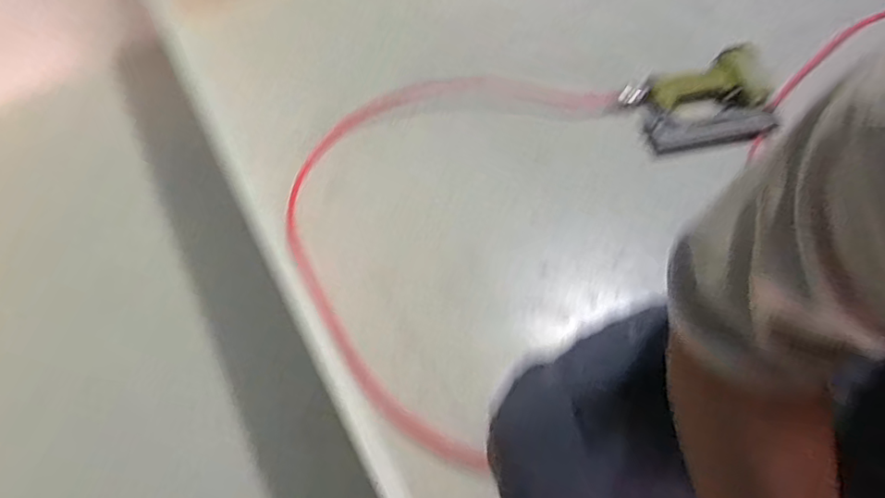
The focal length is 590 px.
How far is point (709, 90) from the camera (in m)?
0.97
